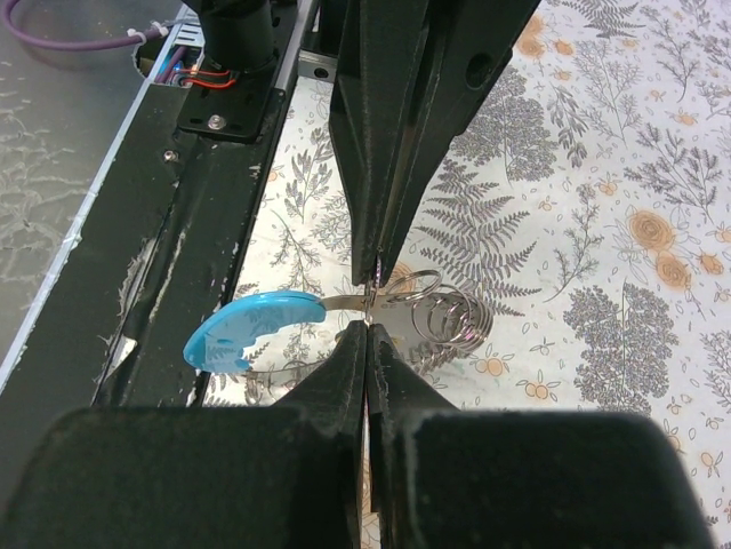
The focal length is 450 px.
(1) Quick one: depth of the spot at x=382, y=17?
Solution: 12.1 cm
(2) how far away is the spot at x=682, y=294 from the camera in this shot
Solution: 35.8 cm
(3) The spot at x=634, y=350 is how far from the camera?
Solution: 33.4 cm
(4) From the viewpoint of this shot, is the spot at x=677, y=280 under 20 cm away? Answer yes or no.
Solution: no
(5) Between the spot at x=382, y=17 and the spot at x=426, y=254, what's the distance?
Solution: 24.3 cm
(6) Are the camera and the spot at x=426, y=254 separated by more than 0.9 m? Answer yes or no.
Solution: no
